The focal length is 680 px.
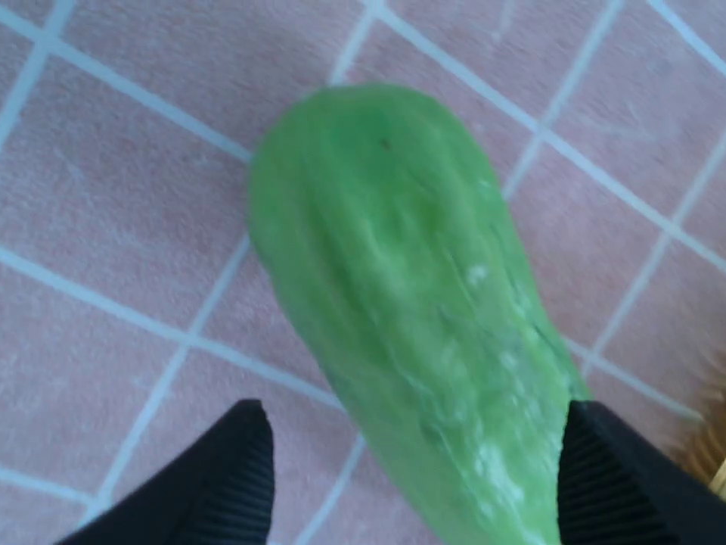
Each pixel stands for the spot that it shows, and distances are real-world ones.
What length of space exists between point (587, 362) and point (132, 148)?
12.6 centimetres

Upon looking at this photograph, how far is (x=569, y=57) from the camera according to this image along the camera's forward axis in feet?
0.52

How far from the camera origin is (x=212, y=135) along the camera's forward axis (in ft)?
0.46

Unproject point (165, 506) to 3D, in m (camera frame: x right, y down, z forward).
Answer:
(-0.023, 0.027, 0.082)

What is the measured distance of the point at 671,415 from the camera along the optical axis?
19.6 centimetres

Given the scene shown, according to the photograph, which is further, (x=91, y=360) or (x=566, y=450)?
(x=91, y=360)

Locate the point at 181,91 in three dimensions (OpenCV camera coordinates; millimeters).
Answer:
(-36, -36, 138)

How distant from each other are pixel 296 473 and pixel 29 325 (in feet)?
0.22

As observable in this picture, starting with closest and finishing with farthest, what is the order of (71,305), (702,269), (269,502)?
(269,502)
(71,305)
(702,269)

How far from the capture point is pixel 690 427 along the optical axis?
199 mm

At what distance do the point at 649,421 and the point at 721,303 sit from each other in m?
0.04

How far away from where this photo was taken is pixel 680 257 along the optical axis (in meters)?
0.18

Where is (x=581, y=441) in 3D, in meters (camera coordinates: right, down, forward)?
(0.034, 0.027, 0.105)

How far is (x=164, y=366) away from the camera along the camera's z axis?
0.15 m

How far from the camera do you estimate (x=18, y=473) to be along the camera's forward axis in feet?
0.48

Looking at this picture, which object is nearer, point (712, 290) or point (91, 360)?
point (91, 360)

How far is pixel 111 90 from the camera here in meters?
0.14

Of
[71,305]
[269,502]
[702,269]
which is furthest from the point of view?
[702,269]

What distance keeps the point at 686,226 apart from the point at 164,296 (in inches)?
5.32

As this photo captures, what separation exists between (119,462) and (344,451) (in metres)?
0.05

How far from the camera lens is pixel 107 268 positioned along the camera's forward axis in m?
0.14

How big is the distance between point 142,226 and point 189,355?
30mm

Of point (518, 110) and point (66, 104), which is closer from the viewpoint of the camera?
point (66, 104)
